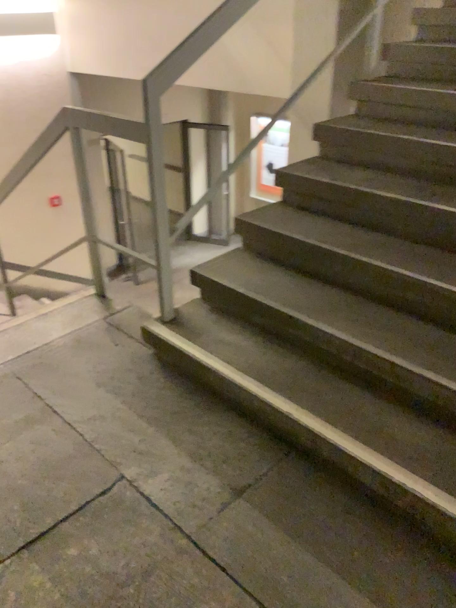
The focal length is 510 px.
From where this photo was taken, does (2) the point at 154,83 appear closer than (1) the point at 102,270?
Yes

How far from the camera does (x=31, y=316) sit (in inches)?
99.1

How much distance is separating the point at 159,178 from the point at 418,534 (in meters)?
1.42

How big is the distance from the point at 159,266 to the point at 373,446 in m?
1.04

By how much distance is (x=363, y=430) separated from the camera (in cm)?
160

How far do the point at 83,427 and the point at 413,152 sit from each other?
1765 mm

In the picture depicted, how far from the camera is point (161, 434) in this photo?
1801 millimetres

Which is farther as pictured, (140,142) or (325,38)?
(325,38)

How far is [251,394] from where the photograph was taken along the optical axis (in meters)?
1.77

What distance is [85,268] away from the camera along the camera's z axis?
10.1ft

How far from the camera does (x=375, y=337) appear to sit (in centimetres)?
176

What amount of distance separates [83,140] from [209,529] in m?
1.72

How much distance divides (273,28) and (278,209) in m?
2.44

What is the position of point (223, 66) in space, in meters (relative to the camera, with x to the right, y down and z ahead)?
(-0.03, -2.09, 4.60)

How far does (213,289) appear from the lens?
2.19 metres

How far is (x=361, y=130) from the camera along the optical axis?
2381mm

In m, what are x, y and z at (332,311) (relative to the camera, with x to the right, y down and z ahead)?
(0.40, 0.05, 1.92)

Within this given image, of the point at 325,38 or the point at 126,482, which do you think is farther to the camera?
the point at 325,38

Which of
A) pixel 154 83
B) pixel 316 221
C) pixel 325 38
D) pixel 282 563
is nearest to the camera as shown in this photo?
pixel 282 563

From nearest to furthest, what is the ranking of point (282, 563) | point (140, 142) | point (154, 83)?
point (282, 563) → point (154, 83) → point (140, 142)

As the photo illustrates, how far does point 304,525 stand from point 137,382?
0.88 meters

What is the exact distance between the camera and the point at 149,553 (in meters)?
1.41

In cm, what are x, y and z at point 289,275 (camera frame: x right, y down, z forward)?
(27, -9, 219)
